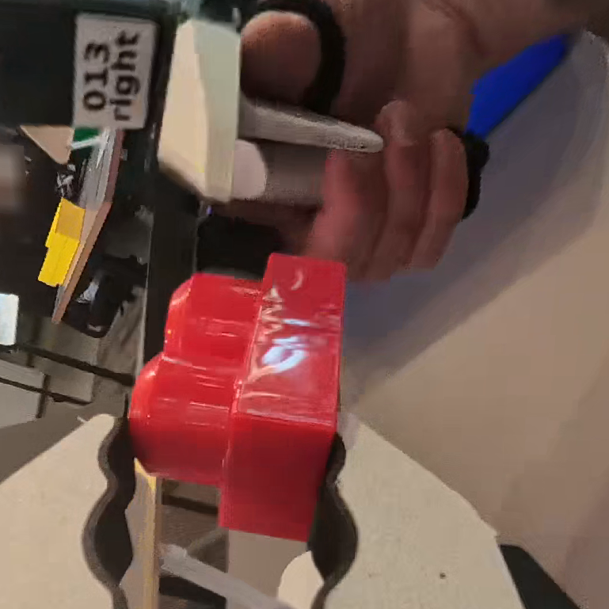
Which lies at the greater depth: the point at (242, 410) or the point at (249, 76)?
It's the point at (249, 76).
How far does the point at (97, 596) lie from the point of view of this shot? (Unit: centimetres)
I'd estimate 7.3 cm.
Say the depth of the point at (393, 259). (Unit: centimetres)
I'd estimate 25.5 cm.
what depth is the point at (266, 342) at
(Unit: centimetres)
Close to 13.0 cm.
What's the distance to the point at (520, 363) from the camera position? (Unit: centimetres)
Roughly 36.4 cm from the viewpoint.
